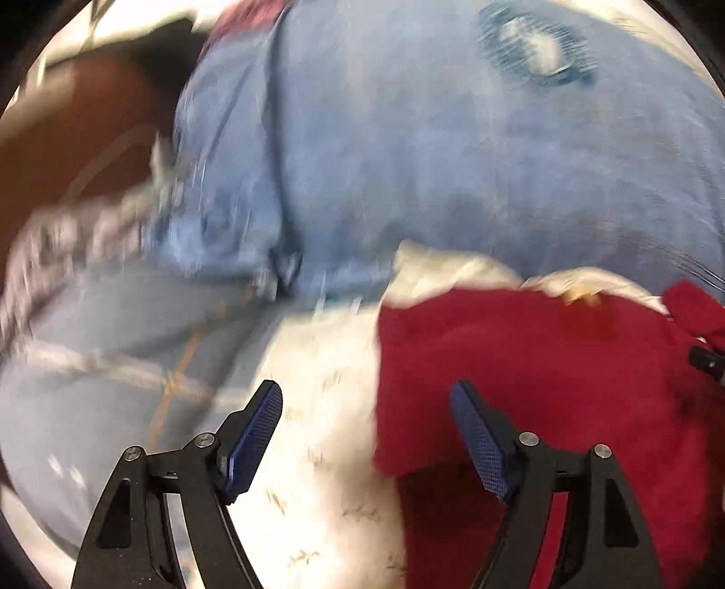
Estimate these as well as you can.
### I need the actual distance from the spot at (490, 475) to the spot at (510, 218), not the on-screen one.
11.5 inches

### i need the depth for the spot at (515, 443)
2.7 inches

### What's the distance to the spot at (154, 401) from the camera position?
7.8 inches

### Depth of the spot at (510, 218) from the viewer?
11.0 inches

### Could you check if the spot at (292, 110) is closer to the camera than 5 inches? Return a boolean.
false

